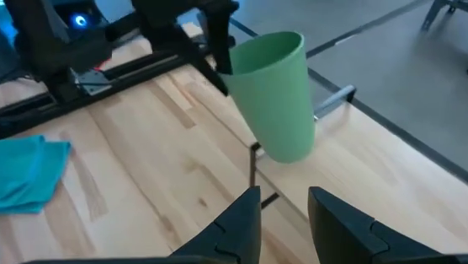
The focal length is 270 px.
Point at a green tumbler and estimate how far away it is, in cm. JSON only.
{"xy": [268, 84], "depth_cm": 23.8}
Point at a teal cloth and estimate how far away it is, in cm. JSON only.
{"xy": [32, 157], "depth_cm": 50.8}
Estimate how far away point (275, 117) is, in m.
0.267
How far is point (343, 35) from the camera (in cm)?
245.9
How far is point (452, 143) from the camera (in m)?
1.731
